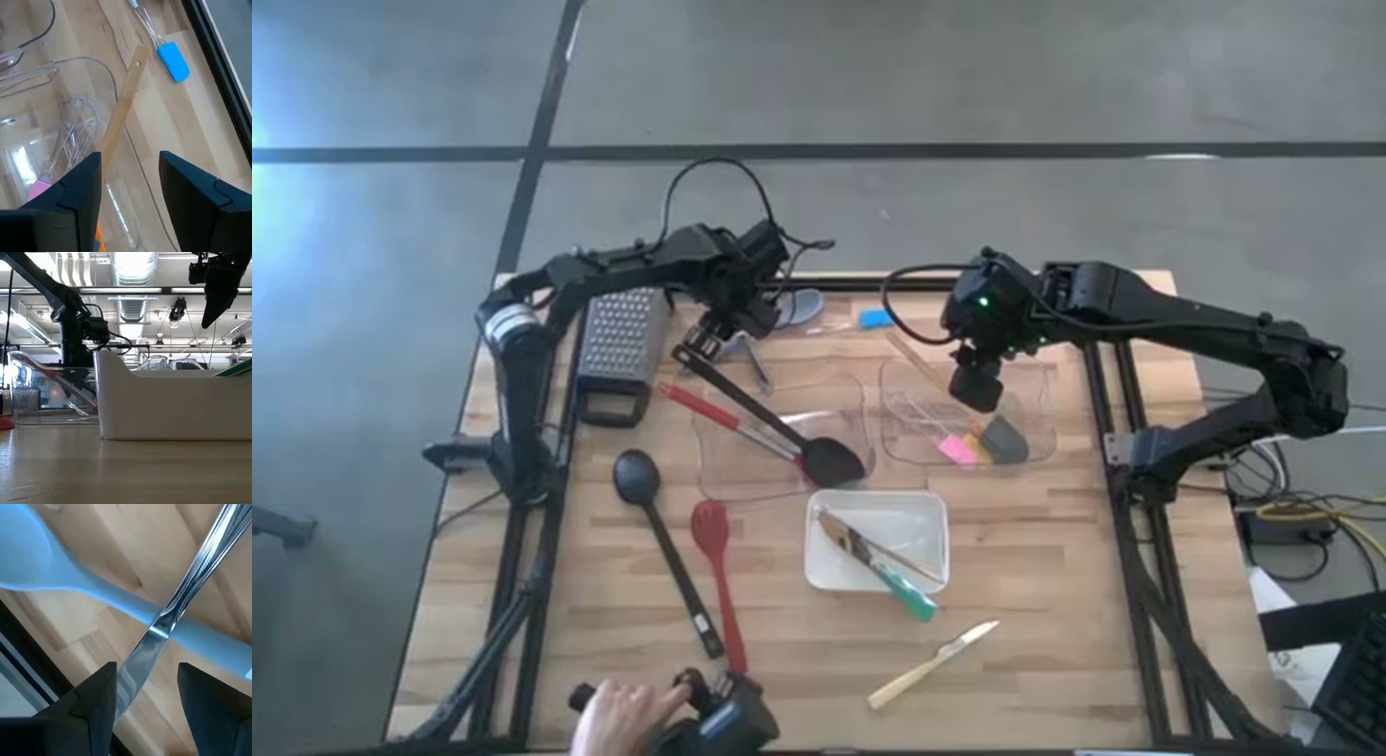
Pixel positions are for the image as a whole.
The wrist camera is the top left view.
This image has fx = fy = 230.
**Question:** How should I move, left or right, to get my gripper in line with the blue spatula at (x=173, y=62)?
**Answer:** right

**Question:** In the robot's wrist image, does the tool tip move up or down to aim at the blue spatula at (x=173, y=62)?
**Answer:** up

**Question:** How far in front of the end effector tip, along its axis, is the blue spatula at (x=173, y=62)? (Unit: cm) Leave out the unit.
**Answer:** 25.7

